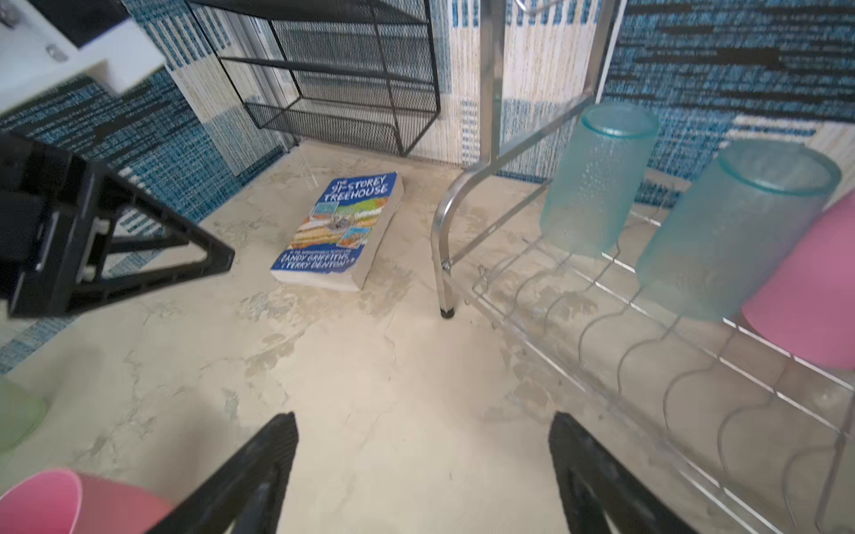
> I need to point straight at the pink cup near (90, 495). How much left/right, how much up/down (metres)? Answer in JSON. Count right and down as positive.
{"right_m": -0.210, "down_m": 0.123}
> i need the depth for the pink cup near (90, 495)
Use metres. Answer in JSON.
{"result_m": 0.191}
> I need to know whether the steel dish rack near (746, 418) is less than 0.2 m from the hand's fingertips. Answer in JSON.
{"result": false}
